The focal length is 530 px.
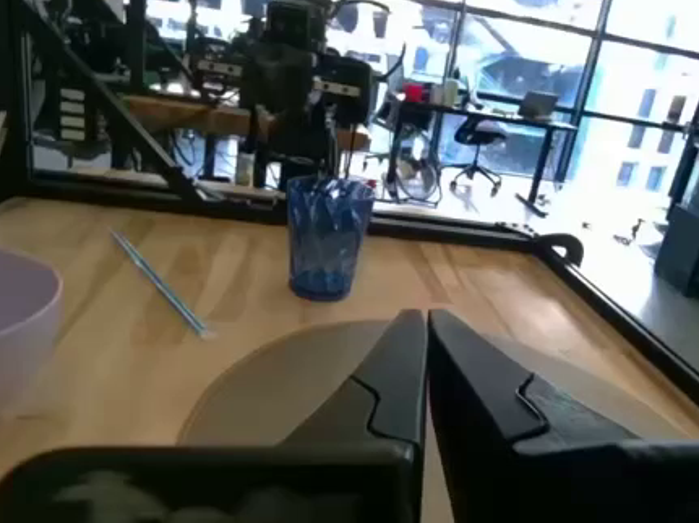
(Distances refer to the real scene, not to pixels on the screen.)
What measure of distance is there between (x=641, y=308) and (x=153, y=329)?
3015 millimetres

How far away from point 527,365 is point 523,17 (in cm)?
410.5

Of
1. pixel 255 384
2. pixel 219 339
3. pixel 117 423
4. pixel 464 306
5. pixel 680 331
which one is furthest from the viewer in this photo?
pixel 680 331

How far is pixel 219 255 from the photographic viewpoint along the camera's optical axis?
0.621 meters

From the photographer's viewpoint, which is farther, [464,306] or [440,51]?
[440,51]

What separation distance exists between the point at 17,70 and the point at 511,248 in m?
0.691

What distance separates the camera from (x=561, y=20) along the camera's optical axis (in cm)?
390.6

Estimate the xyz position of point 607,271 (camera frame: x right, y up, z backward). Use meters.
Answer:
(1.716, -0.065, -3.382)

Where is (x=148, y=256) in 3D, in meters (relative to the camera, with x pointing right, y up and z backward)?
(-0.217, 0.006, -0.589)

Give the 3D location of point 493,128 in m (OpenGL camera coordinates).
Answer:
(1.047, 0.962, -3.720)

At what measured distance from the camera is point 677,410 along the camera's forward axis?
1.435 feet

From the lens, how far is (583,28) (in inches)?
154.71

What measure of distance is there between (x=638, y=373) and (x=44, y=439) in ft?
1.593

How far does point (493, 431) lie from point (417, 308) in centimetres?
50.2

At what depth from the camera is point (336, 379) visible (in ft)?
1.374

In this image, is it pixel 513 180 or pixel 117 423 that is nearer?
pixel 117 423

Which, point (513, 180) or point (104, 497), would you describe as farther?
point (513, 180)

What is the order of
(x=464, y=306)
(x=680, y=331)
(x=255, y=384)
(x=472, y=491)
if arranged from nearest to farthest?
(x=472, y=491)
(x=255, y=384)
(x=464, y=306)
(x=680, y=331)

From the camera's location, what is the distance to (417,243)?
76.1 centimetres

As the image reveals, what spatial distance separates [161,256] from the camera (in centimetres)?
59.3

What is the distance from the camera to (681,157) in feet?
12.467

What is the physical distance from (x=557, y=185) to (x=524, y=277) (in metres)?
3.946

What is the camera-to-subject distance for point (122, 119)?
68.1 centimetres
